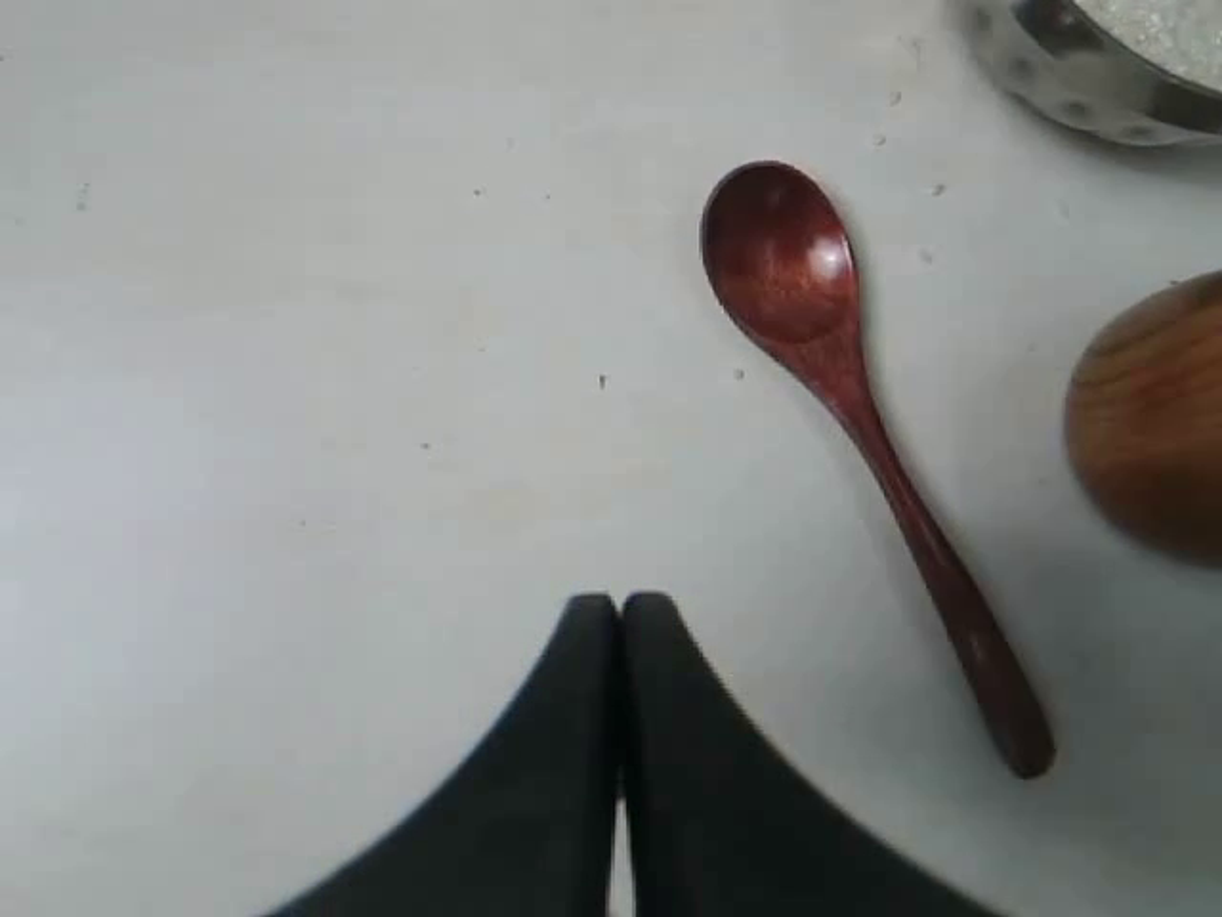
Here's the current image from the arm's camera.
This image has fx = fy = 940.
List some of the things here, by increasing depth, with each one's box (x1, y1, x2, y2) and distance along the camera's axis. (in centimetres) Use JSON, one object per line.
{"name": "brown wooden bowl", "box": [1065, 271, 1222, 565], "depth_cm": 21.5}
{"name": "metal bowl", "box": [959, 0, 1222, 147], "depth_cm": 23.1}
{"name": "brown wooden spoon", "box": [701, 162, 1056, 779], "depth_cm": 25.8}

